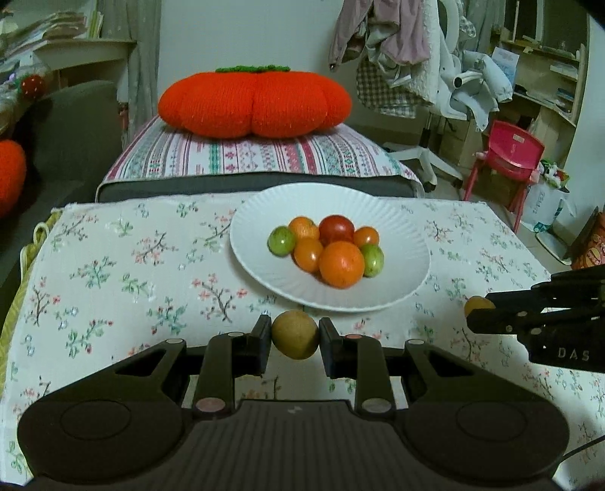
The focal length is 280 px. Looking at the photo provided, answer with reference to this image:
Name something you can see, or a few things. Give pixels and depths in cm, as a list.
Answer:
- white ribbed plate (408, 234): 31.2 cm
- striped cushion (250, 155): 41.3 cm
- big orange pumpkin pillow (253, 102): 37.3 cm
- small brownish-yellow round fruit (295, 334): 14.4 cm
- flowered tablecloth (125, 272): 26.3 cm

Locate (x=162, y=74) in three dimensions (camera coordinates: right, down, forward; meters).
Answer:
(-0.862, -1.204, 1.404)

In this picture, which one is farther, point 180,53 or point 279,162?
point 180,53

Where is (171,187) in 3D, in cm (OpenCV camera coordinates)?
(-17.7, -10.3, 37.1)

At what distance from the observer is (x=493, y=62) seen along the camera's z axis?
2.550 feet

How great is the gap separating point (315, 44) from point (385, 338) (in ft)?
6.103

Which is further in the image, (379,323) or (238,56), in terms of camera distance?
(238,56)

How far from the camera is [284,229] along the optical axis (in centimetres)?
27.8

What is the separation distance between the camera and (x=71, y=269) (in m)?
0.240

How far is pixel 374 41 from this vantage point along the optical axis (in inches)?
33.41

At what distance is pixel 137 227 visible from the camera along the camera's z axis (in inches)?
12.14

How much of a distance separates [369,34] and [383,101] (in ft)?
1.079

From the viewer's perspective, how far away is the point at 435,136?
1882 millimetres

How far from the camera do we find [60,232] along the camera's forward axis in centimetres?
25.9

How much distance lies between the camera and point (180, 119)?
38.9 cm

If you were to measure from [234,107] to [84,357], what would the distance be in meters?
0.373

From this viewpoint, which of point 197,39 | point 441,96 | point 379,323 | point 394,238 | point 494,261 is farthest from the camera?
point 197,39

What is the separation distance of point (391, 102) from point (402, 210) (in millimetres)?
920
